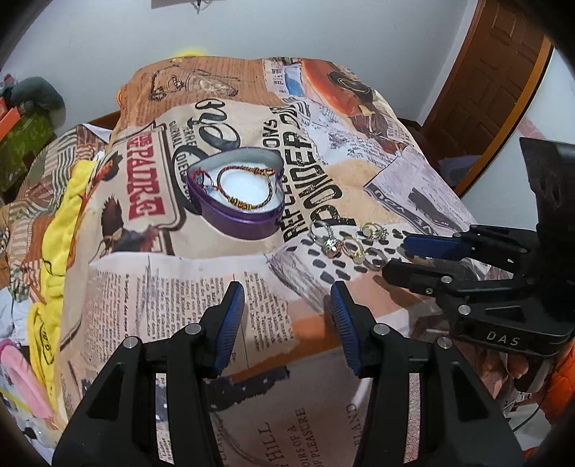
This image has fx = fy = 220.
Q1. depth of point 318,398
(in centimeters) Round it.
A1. Roughly 9 centimeters from the viewpoint.

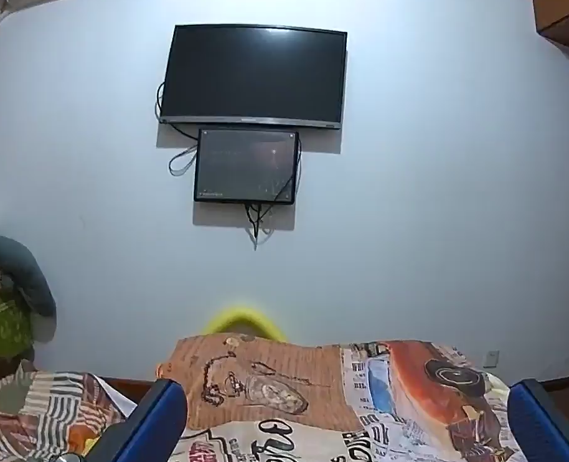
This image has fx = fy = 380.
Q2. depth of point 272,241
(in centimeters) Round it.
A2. Roughly 158 centimeters from the viewpoint.

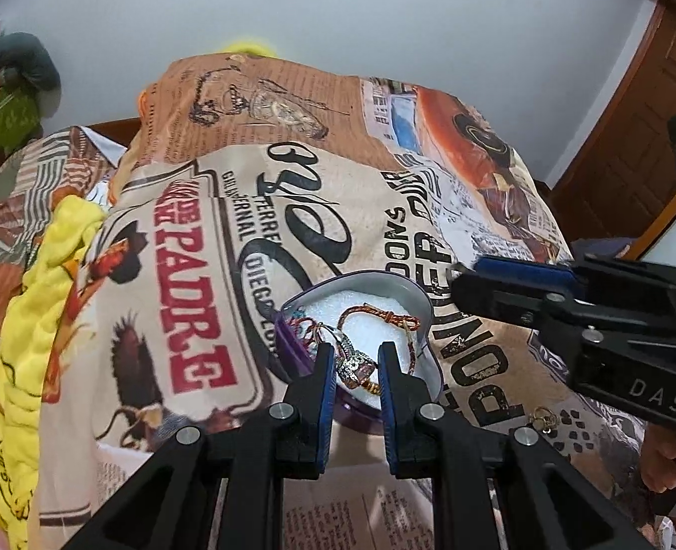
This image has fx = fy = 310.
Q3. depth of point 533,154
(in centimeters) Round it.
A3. Roughly 164 centimeters from the viewpoint.

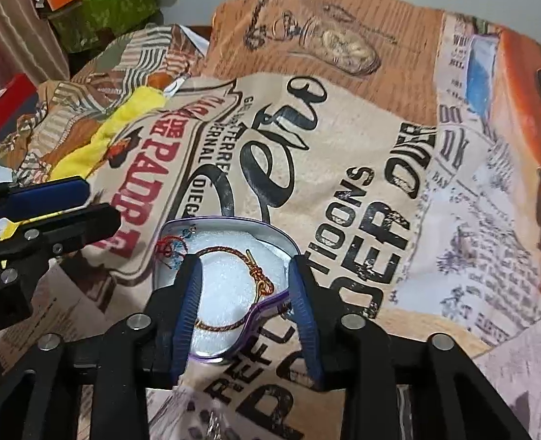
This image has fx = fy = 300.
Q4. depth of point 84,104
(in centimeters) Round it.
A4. Roughly 70 centimeters from the viewpoint.

